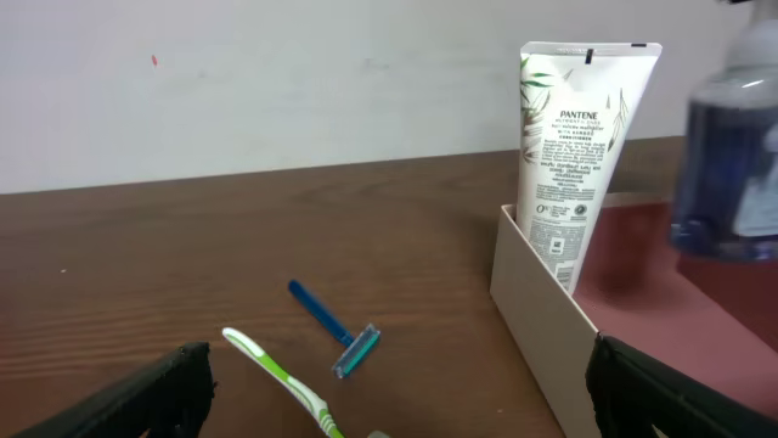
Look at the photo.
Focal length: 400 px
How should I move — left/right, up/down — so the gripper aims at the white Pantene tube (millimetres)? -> Right 113 millimeters, then up 45 millimeters.
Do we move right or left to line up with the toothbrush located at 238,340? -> Left.
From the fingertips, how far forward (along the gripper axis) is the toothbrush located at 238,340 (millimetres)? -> Roughly 163 millimeters.
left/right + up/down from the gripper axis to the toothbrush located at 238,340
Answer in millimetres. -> Left 120 millimeters, then down 147 millimeters.
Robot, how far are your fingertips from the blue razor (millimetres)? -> Roughly 218 millimeters.
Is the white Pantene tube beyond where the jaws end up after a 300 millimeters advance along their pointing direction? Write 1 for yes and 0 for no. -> 0
